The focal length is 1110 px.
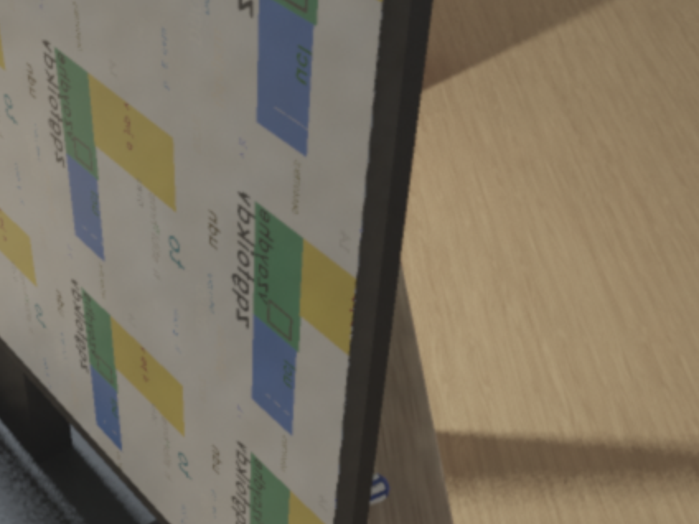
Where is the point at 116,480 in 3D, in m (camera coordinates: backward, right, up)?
(-0.694, -0.146, -0.136)

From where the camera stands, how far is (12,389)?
2.217 ft

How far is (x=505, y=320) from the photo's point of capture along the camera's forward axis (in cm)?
175.4

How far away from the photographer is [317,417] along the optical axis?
1.239 feet

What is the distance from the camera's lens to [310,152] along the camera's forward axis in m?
0.32

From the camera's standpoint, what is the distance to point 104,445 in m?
0.56

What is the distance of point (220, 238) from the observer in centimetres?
37.8

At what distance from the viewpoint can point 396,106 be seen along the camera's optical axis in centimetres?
28.0

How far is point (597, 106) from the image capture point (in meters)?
2.27

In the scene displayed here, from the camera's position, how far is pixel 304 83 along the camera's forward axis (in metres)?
0.30
